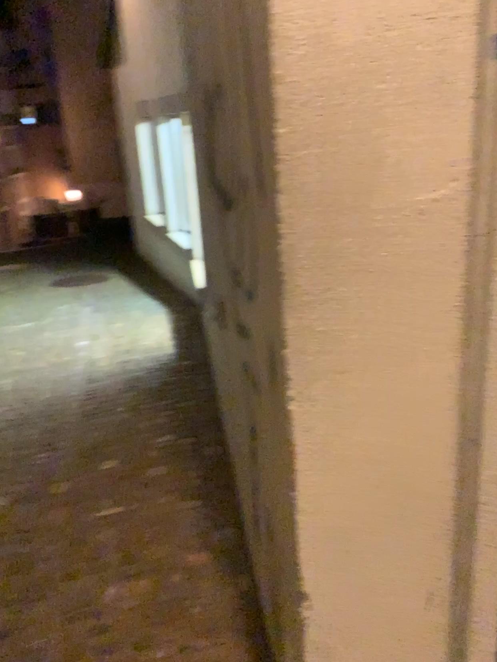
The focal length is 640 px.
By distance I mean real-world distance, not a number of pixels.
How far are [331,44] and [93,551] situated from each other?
6.08 feet

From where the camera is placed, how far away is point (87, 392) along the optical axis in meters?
3.72

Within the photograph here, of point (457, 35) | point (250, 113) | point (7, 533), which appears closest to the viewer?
point (457, 35)

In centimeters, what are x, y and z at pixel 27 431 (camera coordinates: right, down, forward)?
(-110, 50, 324)

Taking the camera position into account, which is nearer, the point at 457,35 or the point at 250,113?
the point at 457,35

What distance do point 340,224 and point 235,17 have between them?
350 mm

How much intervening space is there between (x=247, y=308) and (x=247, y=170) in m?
0.24

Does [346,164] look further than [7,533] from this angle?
No

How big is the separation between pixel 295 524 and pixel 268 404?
0.67 feet

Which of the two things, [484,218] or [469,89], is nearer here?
[469,89]

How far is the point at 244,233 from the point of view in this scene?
3.38 ft

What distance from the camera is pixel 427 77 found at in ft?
2.49

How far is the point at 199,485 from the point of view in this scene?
2.50 meters

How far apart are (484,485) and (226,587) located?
1.15 meters

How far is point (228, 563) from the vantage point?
6.49 feet

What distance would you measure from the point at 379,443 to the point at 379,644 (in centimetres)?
36

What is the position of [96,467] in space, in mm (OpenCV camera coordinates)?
(-647, 583, 2766)

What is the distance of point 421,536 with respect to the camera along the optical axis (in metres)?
0.97

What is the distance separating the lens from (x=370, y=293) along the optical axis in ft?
2.83

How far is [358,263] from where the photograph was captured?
0.85 metres

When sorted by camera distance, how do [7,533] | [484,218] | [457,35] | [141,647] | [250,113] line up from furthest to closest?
[7,533] > [141,647] > [250,113] > [484,218] > [457,35]

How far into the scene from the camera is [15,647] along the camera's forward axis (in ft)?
5.77

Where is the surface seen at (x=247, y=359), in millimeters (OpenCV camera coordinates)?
(-2, 52, 1163)
